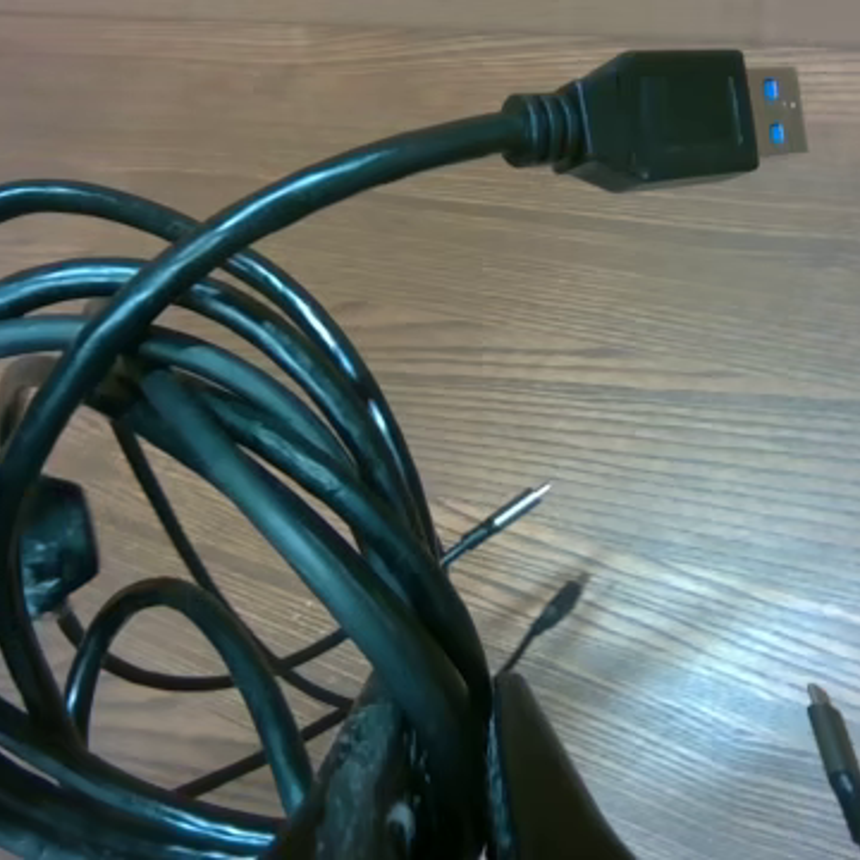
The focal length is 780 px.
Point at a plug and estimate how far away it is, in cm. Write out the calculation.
Position in the image: (643, 111)
Edge pixels: (645, 52), (661, 185)
Span in pixels = √((661 − 645)² + (185 − 52)²) = 134 px
Physical span ≈ 1.6 cm
Depth = focal length × physical span / span in pixels = 780 × 1.6 / 134 = 9.3 cm
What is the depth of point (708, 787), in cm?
37.9
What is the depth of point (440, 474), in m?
0.479
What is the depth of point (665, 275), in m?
0.492
